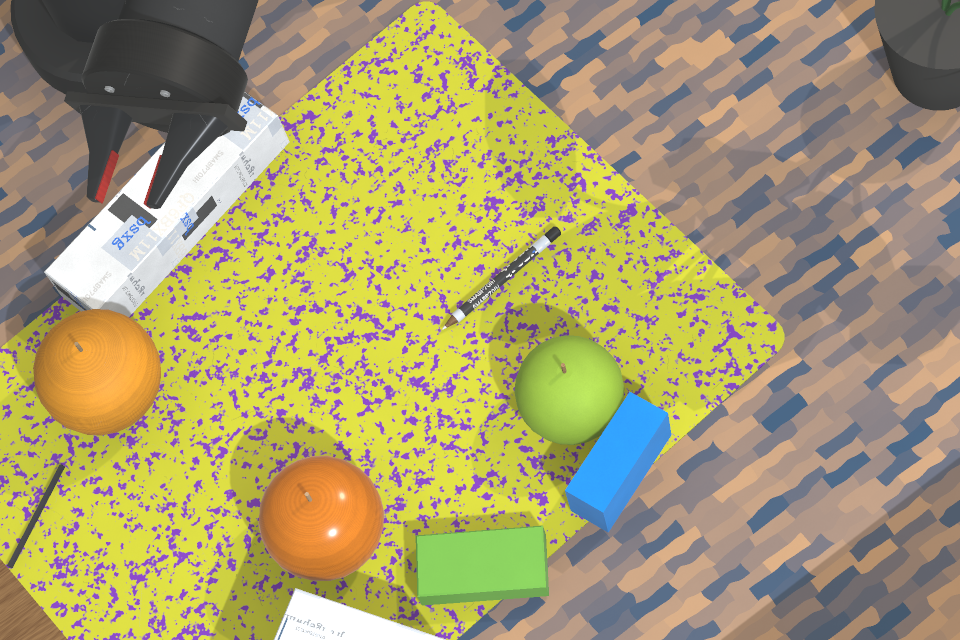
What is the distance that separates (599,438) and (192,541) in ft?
0.859

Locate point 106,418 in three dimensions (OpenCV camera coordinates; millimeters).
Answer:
(-229, 60, 1444)

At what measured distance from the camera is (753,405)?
1444 millimetres

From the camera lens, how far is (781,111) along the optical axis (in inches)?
59.88

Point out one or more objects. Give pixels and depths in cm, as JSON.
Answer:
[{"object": "block", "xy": [482, 565], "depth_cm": 140.4}]

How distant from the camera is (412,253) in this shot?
151.4 cm

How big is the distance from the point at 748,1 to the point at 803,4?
3.6cm

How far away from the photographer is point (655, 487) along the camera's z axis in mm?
1432

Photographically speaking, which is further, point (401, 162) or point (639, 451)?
point (401, 162)

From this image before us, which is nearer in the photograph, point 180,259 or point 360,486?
point 360,486

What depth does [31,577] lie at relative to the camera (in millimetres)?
1460

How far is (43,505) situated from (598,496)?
353mm

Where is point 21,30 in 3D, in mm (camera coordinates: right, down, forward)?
(-307, -194, 1579)

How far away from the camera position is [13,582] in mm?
2455

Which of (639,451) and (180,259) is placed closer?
(639,451)

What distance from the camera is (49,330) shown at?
5.007ft

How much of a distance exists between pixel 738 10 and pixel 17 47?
0.491 m

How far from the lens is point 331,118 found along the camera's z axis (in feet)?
5.121
